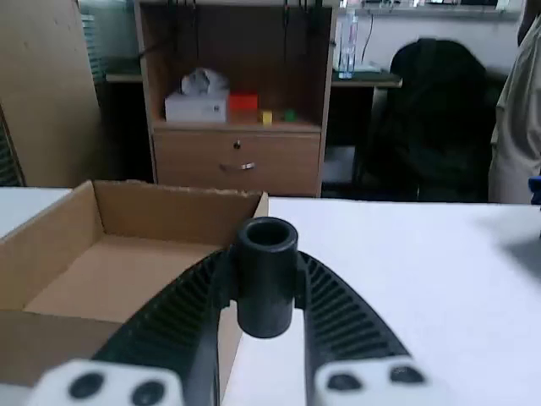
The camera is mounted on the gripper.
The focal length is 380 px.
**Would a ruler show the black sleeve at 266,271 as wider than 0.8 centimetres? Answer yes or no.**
Yes.

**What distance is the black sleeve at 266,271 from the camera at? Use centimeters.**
Roughly 11.6 centimetres.

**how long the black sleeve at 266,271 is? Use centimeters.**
Roughly 4.0 centimetres.

